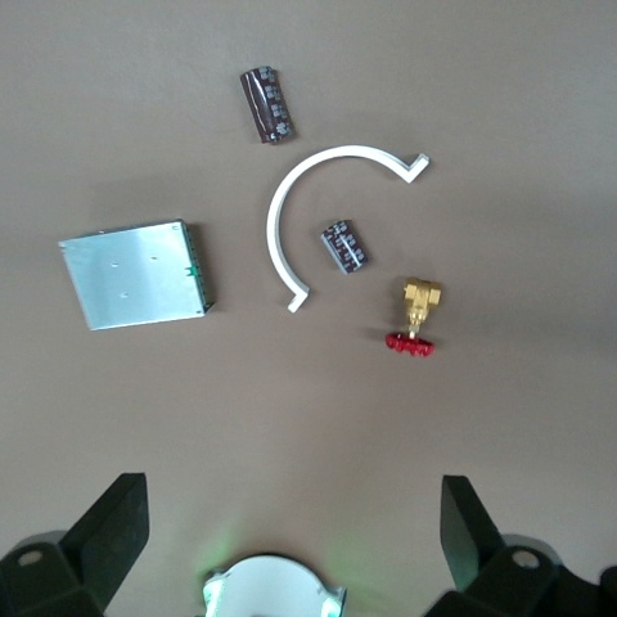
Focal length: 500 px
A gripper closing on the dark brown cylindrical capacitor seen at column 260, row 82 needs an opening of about 31 millimetres.
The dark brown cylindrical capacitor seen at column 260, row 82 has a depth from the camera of 435 millimetres.
